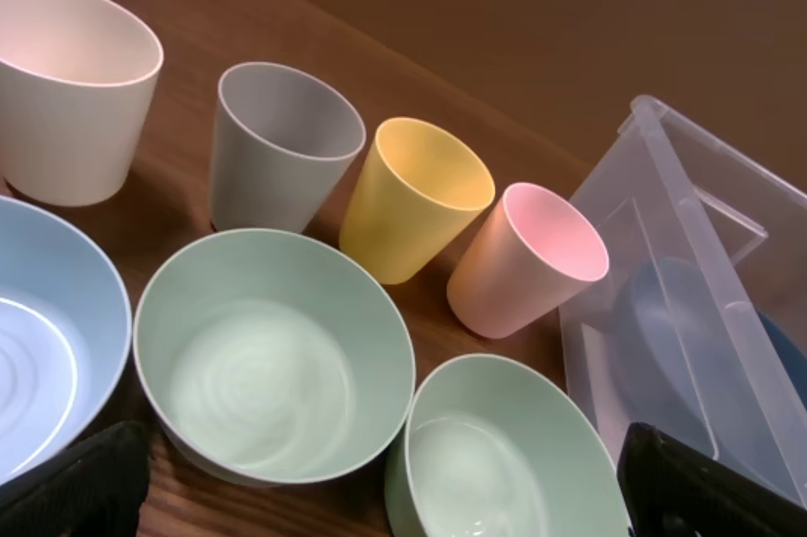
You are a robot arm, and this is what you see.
<question>So is the pale green bowl @ (x=498, y=469) left of the fingers, or right of them?</question>
<answer>Right, no doubt.</answer>
<question>So is the blue bowl @ (x=14, y=294) left of the fingers, or right of them?</question>
<answer>Left, no doubt.</answer>
<question>So is the pink cup @ (x=535, y=257) left of the fingers, or right of them?</question>
<answer>Right, no doubt.</answer>
<question>So is the yellow cup @ (x=451, y=191) left of the fingers, or right of them?</question>
<answer>Right, no doubt.</answer>
